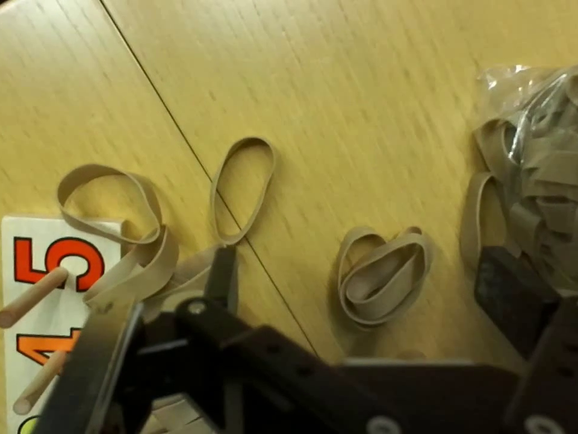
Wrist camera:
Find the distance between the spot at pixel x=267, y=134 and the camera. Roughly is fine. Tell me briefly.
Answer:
The estimated depth of the spot at pixel x=267, y=134 from the camera is 21 centimetres.
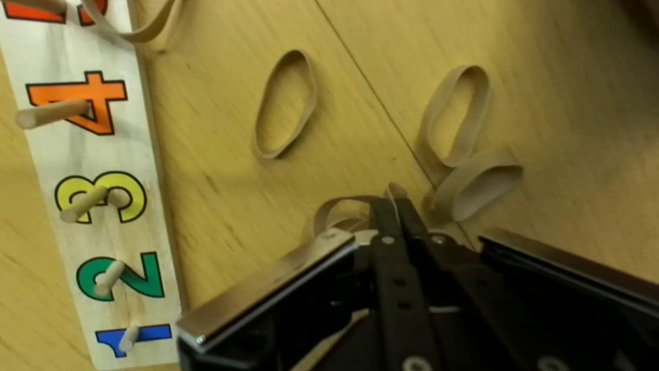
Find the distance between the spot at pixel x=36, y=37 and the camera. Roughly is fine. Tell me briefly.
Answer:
The estimated depth of the spot at pixel x=36, y=37 from the camera is 16 centimetres.
